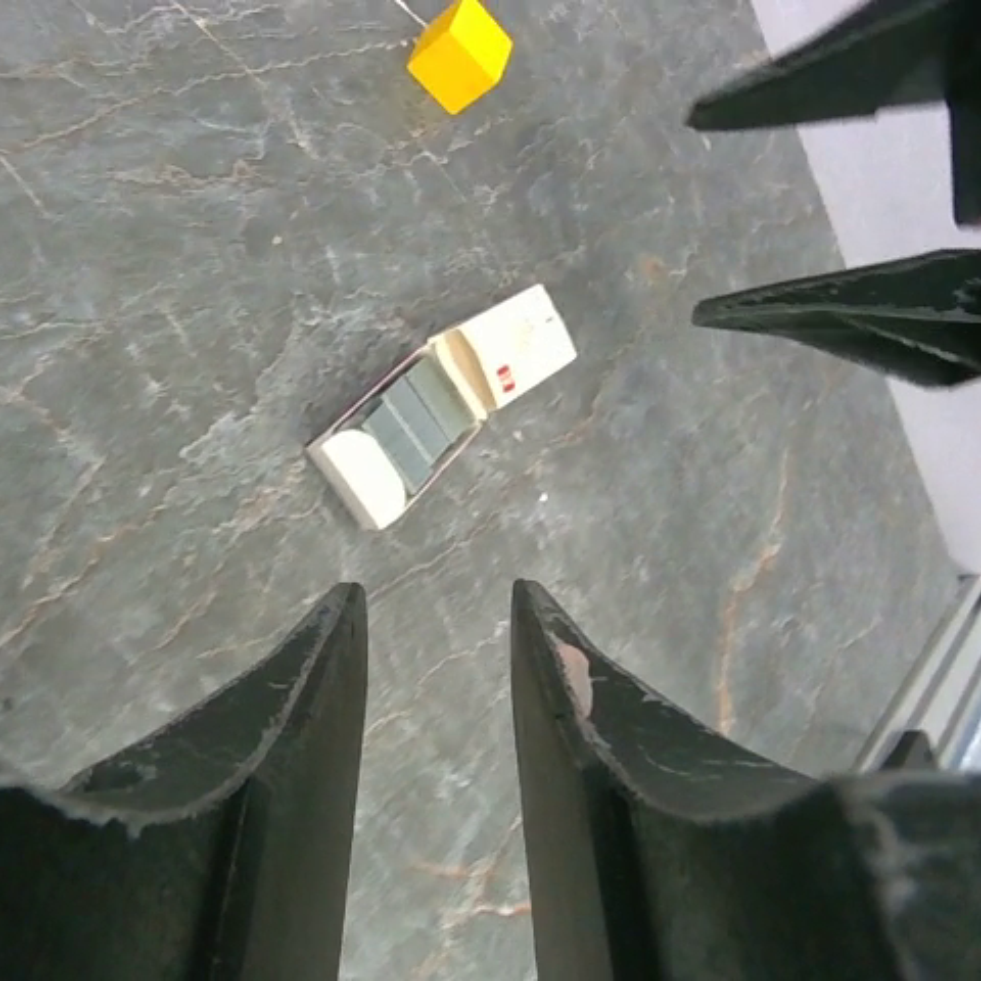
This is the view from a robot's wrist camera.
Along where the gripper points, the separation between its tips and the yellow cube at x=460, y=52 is 9.3 in.
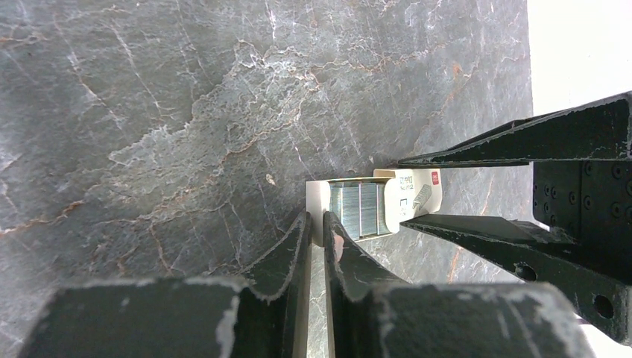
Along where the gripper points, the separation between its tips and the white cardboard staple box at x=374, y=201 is 0.7 in.
